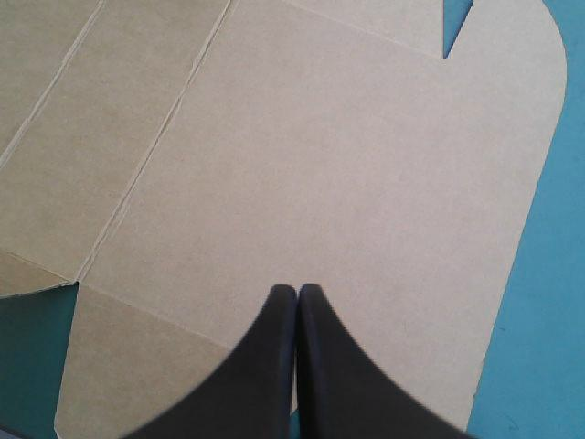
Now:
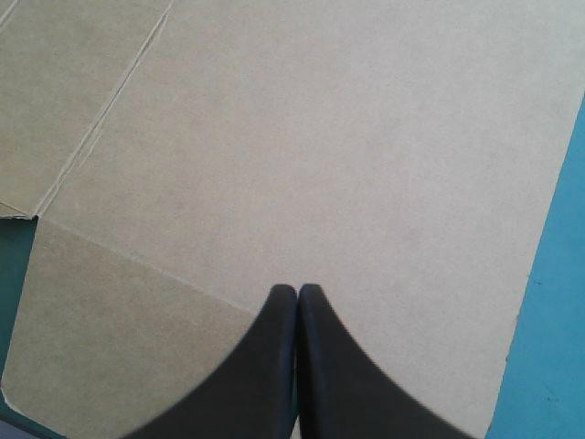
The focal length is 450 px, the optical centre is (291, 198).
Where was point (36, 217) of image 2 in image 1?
[76, 282]
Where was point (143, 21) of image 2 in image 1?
[160, 104]
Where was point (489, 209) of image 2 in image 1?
[460, 267]
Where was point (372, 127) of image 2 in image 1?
[360, 195]
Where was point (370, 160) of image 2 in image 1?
[358, 225]
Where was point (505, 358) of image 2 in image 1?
[474, 395]
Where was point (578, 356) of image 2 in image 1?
[535, 393]
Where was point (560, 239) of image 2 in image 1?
[521, 291]
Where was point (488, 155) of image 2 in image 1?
[460, 218]
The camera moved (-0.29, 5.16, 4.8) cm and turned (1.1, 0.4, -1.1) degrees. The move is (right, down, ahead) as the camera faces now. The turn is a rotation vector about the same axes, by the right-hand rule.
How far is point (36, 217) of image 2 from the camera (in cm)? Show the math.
Same point in image 1: (76, 282)
Lens distortion: small
With the camera's turn undone = (76, 282) rotated by (-1.1, -0.4, 1.1) degrees = (70, 287)
Disparity in y = 287 - 217 = 70 px
Pixels from centre = 287 - 198 = 89 px
Depth = (focal length × move down - pixels from centre × move ahead) / disparity = (450 × 5.16 - 89 × 4.8) / 70 = (2322 - 427.2) / 70 = 1894.8 / 70 = 27.1 cm
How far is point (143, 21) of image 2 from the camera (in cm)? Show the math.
Same point in image 1: (160, 104)
Lens distortion: small
With the camera's turn undone = (160, 104) rotated by (-1.1, -0.4, 1.1) degrees = (159, 110)
Disparity in y = 110 - 21 = 89 px
Pixels from centre = 110 - 198 = -88 px
Depth = (focal length × move down - pixels from centre × move ahead) / disparity = (450 × 5.16 - (-88) × 4.8) / 89 = (2322 - (-422.4)) / 89 = 2744.4 / 89 = 30.8 cm
